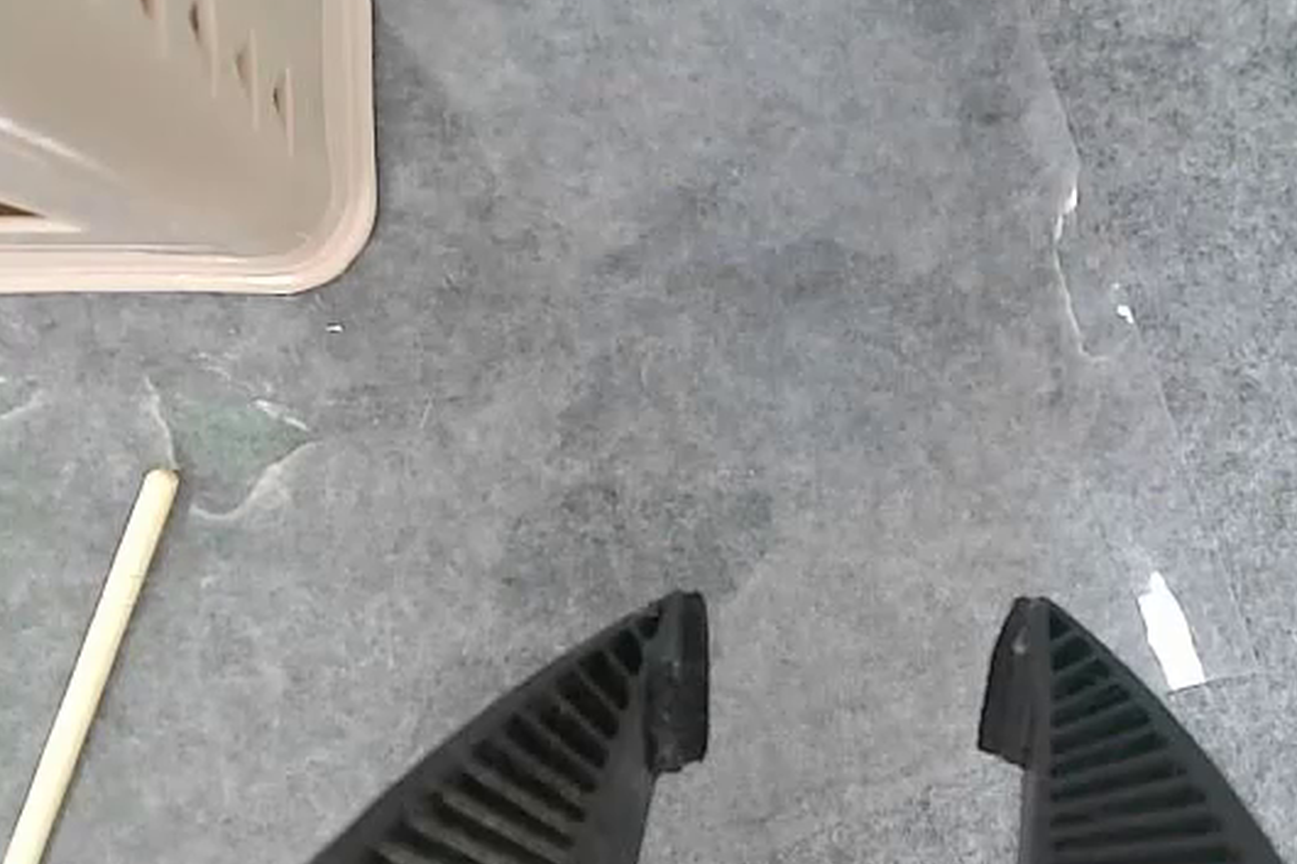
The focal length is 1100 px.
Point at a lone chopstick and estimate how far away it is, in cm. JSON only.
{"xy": [91, 698], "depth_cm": 21.1}
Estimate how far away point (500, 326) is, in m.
0.223
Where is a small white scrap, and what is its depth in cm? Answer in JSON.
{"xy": [1168, 630], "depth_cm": 24.0}
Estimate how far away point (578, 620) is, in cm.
22.5
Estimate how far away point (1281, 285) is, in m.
0.243
